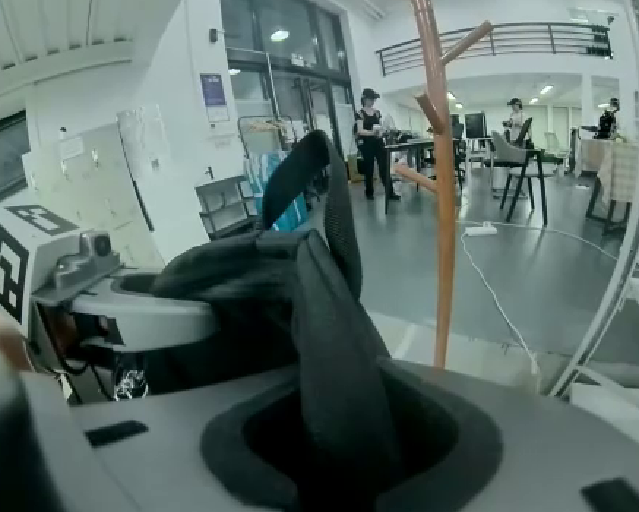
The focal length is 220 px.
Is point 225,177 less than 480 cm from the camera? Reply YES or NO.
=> YES
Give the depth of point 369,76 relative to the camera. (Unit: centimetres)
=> about 444 cm
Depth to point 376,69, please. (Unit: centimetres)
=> about 453 cm
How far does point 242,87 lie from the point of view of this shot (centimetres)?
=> about 297 cm
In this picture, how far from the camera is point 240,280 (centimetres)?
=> about 13 cm
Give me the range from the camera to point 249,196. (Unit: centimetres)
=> about 291 cm
